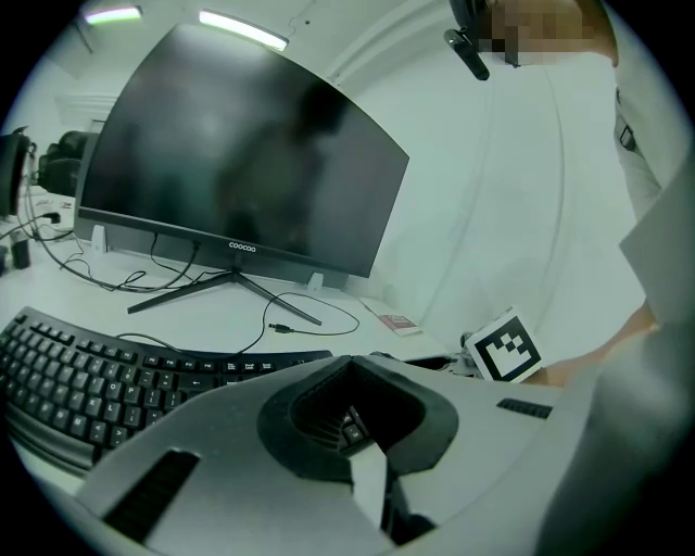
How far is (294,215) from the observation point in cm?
27.6

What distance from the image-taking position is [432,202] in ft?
1.931

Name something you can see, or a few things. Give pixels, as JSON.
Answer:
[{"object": "black keyboard", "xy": [98, 381]}]

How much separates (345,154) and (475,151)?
23.04 inches

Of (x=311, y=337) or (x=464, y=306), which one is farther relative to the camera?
(x=464, y=306)

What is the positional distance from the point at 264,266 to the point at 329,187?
25.2cm

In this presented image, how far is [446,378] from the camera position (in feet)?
0.216

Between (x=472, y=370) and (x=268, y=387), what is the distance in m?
0.199

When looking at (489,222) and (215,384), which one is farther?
(489,222)

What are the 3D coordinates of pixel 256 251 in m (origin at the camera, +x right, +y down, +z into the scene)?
(-0.160, -0.046, 0.259)

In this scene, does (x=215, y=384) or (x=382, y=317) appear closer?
(x=215, y=384)

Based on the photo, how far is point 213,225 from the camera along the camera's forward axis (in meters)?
0.204

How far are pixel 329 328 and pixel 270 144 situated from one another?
1.161ft

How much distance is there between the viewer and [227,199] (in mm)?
203

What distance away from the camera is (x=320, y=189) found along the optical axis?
0.285m

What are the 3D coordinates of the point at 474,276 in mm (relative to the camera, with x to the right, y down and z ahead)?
(386, -5, 439)

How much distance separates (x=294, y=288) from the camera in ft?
1.462

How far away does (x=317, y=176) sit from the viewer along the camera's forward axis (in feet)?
0.889
